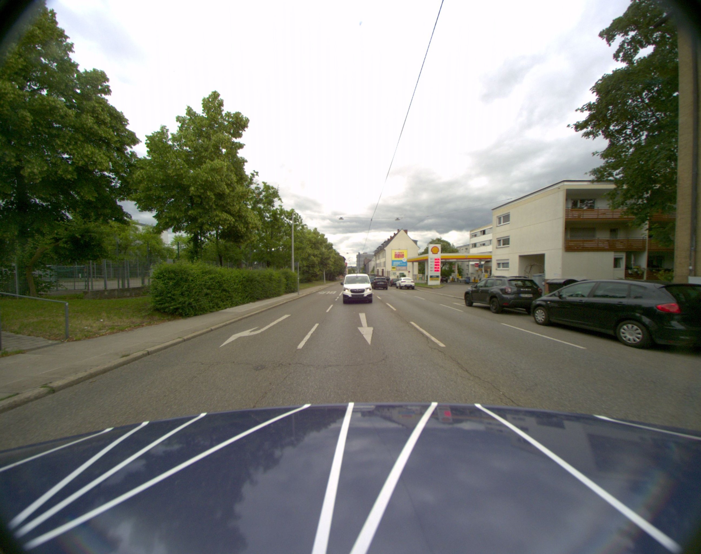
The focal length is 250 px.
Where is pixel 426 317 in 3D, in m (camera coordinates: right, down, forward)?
(3.13, 1.59, 10.39)

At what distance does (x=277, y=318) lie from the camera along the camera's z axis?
1063 centimetres

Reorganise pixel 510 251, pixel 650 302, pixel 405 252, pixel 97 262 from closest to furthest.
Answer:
1. pixel 650 302
2. pixel 97 262
3. pixel 510 251
4. pixel 405 252

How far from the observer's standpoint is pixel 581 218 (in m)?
21.4

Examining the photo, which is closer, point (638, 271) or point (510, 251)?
point (638, 271)

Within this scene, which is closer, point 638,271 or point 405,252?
point 638,271

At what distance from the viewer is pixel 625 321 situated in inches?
220

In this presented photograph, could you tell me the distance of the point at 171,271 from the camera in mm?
8959

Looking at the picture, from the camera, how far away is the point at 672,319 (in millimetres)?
5072

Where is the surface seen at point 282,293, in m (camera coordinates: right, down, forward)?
(-5.91, 1.19, 20.97)

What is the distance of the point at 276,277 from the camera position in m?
18.7

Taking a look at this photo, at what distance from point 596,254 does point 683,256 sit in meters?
17.5

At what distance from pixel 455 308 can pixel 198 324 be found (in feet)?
39.6

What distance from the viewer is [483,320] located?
32.4ft

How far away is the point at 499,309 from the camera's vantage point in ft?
34.3

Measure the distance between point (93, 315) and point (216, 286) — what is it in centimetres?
391

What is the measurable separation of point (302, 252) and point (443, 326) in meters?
35.2

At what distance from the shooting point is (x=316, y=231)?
1930 inches

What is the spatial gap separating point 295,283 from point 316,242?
25620mm

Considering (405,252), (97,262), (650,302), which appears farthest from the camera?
(405,252)

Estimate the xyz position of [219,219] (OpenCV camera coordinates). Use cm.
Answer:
(-738, -336, 1371)

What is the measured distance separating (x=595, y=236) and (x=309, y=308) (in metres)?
27.3

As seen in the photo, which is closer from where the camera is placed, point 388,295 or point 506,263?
point 388,295
